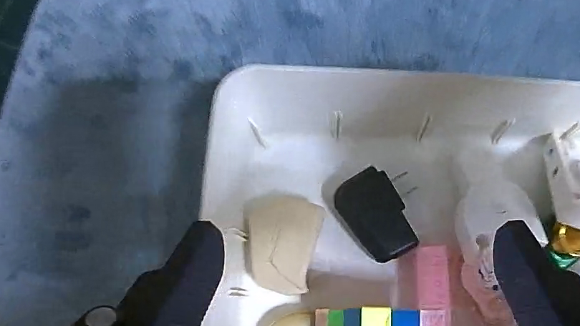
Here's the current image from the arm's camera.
the on-screen vertical direction for getting the gold bell to the white plastic bin at <228, 128> is up
In the image, the white plastic bin at <228, 128> is, relative to the gold bell, on the left.
direction to move the white plastic bin at <228, 128> to reach the black charger plug, left or right: right
In the image, the pink box at <435, 274> is, relative to the gold bell, on the left.
Toward the pink box at <435, 274>, the black charger plug must move in the image in this vertical direction: down.
